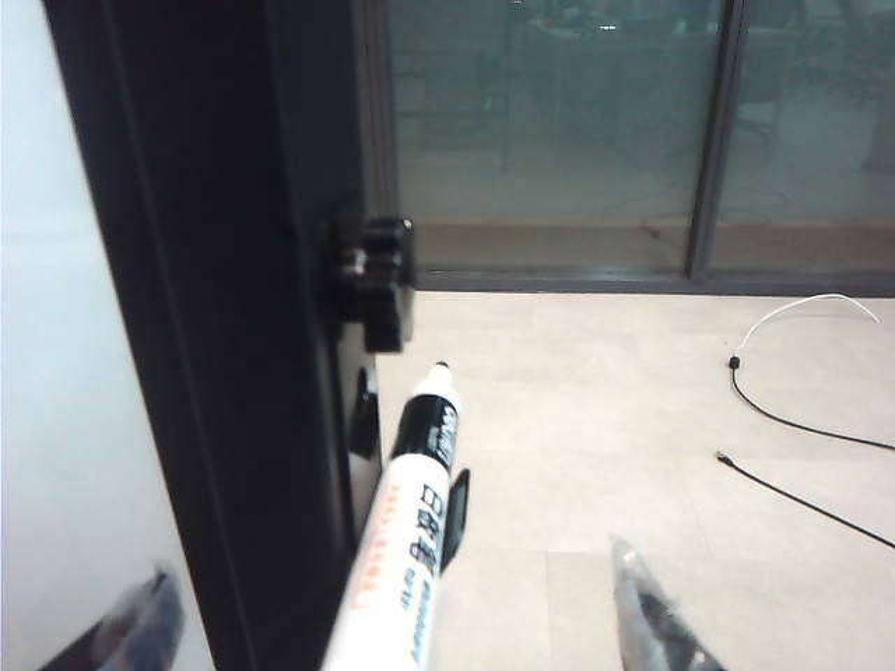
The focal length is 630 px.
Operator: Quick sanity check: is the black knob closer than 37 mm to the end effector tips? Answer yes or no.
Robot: no
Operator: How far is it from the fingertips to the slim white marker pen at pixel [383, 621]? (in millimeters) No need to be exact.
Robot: 7 mm
